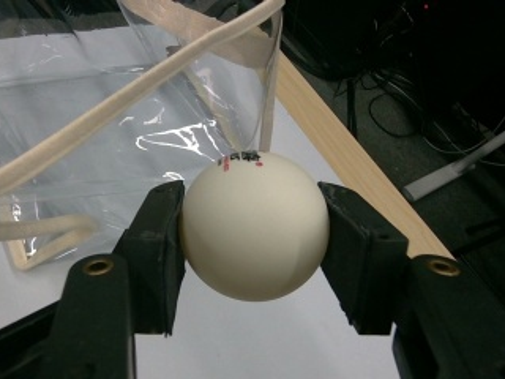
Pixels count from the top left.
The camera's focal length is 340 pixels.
| the spot at pixel (114, 54) camera range | 0.404 metres |
| closest to lens, the spot at pixel (501, 280) or the white ball at (253, 228) | The white ball at (253, 228) |
| the spot at pixel (346, 212) distance from viewpoint | 0.083 metres |
| the spot at pixel (195, 28) observed depth | 0.279 metres |
